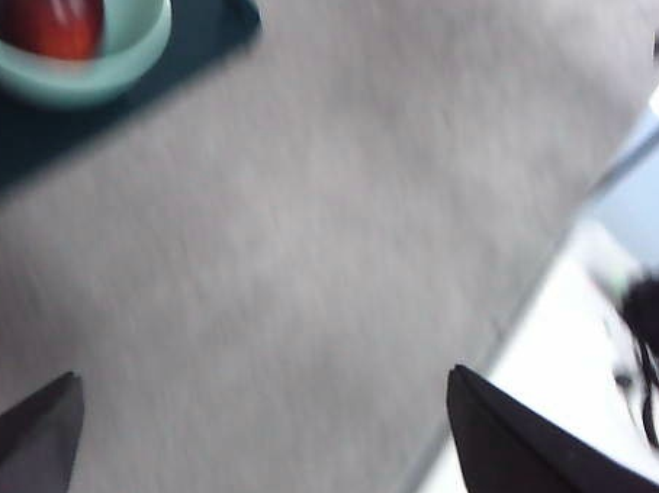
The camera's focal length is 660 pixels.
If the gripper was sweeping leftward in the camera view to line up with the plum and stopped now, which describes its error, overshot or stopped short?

Stopped short.

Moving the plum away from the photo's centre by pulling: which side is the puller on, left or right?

Left.

